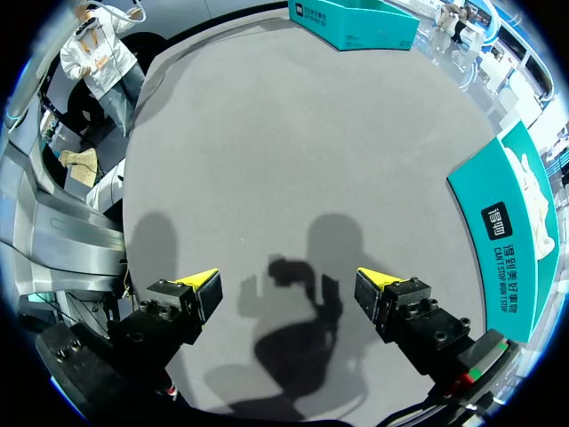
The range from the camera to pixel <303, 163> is 11 inches.
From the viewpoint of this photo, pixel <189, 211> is 11 inches away.
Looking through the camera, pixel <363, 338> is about 8 inches away.
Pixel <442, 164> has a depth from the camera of 10 inches.
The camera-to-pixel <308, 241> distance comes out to 10 inches.
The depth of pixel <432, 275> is 8 inches.
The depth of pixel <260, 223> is 10 inches.
